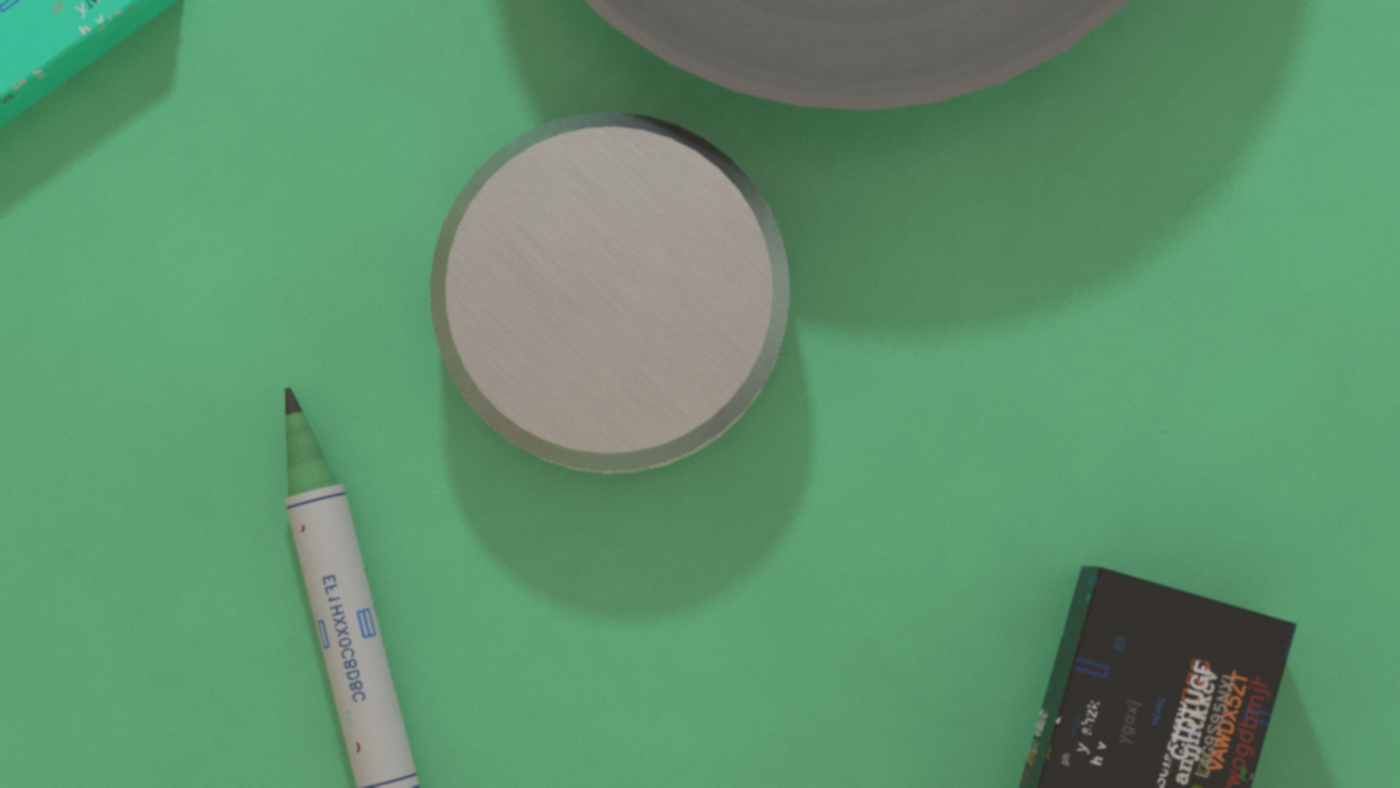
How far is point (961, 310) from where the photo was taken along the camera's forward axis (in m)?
0.875

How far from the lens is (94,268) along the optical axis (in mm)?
876

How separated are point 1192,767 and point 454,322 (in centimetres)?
20.1

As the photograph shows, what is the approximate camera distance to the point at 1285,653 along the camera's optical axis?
2.727 ft

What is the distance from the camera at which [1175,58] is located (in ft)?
2.880

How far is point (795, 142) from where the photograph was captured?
87.7cm

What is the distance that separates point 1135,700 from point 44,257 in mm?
285

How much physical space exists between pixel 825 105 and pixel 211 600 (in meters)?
0.194

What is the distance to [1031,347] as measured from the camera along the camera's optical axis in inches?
34.44

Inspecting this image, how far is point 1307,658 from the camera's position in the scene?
0.872m

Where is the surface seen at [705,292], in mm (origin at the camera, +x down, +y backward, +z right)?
(-24, -840, 1)

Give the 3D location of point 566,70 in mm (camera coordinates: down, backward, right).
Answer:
(-79, -878, -33)

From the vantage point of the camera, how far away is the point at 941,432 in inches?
34.41

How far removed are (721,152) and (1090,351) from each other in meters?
0.106

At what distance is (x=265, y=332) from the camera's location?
87.5cm

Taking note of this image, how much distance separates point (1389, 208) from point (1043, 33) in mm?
104

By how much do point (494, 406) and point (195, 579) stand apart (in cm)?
9.2

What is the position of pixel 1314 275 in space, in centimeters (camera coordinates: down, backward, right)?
(-2.9, -87.6, 15.0)
